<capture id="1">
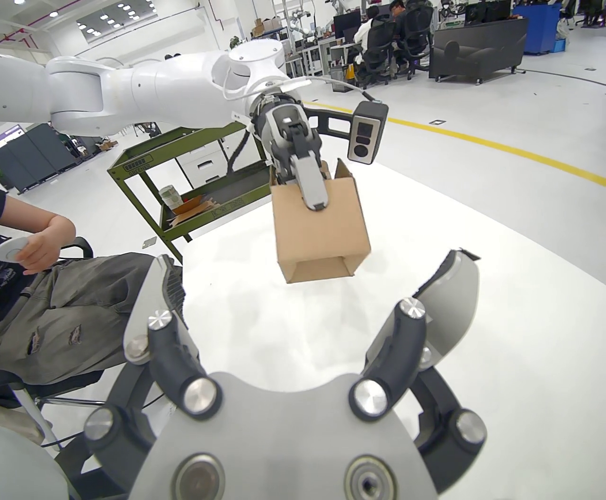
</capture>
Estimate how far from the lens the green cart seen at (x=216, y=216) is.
Its depth is about 102.1 centimetres.
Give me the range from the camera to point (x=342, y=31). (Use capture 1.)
Roughly 336.2 centimetres.
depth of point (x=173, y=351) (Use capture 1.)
That's 6.8 centimetres.
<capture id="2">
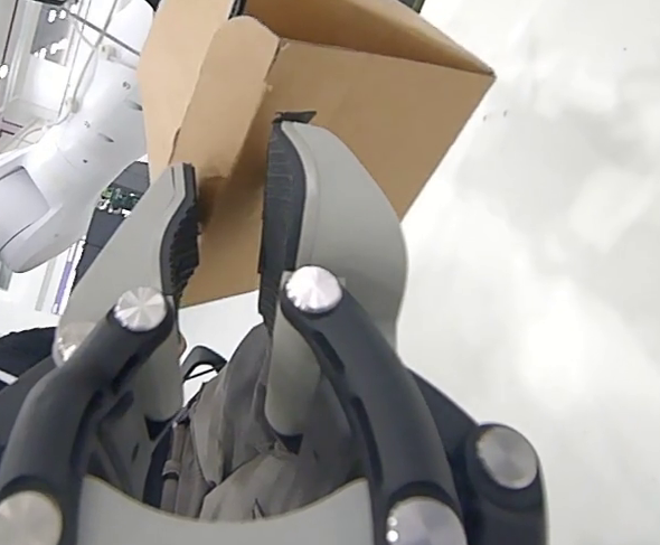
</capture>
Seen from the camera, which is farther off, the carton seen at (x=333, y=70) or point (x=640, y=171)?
The farther one is point (x=640, y=171).
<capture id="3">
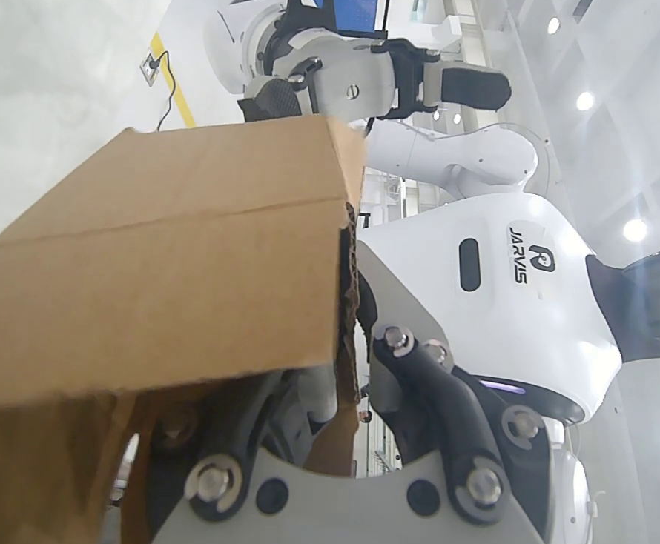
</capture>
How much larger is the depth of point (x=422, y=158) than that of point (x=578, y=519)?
About 21.8 centimetres further away.
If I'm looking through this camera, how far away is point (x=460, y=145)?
53.8 centimetres or so.
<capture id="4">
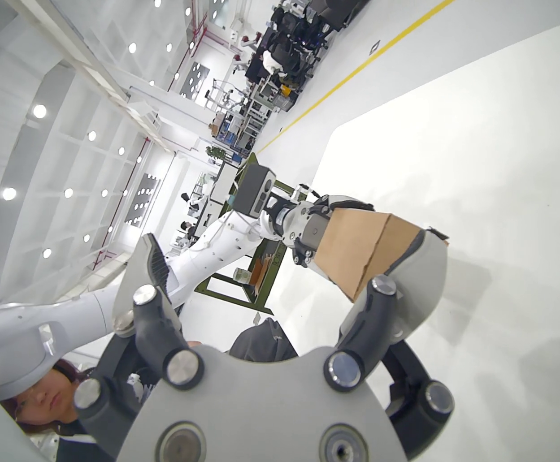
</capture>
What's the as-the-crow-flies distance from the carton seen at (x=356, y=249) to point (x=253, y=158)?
I get 90.0 centimetres.
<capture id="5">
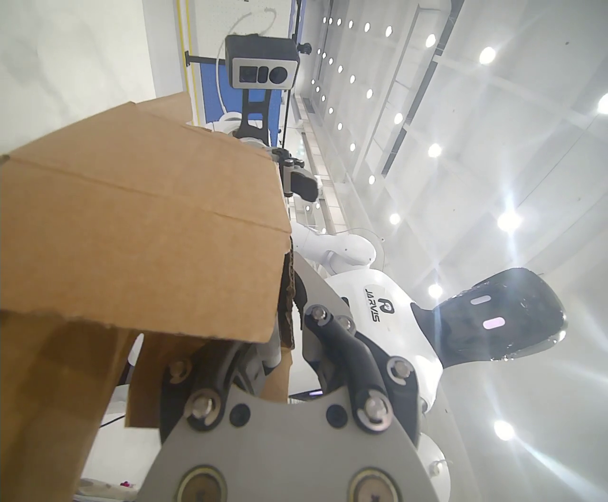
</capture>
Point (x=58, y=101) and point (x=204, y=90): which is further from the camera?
Point (x=204, y=90) is farther.
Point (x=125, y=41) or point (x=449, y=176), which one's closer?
Going with point (x=125, y=41).
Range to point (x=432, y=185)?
I'd estimate 382.3 centimetres.
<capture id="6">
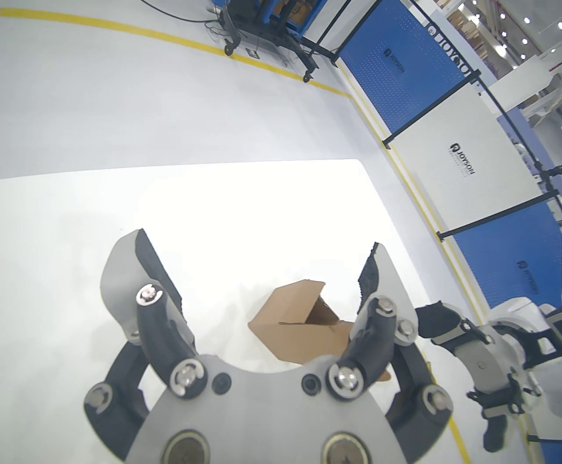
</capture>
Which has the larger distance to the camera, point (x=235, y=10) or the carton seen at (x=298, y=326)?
point (x=235, y=10)
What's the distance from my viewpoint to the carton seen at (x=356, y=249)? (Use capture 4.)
Its depth is about 20.4 centimetres.
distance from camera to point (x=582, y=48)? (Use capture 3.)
Around 365.8 centimetres.
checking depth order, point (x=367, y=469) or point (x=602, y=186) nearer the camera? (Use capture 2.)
Going with point (x=367, y=469).
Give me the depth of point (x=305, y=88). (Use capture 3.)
Approximately 17.4 centimetres.
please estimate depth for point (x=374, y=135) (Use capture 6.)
Its depth is about 281.5 centimetres.
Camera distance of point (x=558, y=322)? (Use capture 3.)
Maybe 37.0 centimetres.
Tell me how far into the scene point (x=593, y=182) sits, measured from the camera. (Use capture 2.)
Close to 30.6 centimetres.
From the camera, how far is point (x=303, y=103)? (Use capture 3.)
I'd estimate 17.4 centimetres.
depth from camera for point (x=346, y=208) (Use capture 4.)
I'd say 24.4 centimetres.
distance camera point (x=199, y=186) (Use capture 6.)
Depth: 34.7 centimetres.
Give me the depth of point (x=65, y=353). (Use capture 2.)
Looks like 8.0 centimetres.
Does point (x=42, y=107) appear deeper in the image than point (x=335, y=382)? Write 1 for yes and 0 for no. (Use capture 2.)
1
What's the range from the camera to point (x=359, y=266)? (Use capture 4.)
19.2 centimetres.
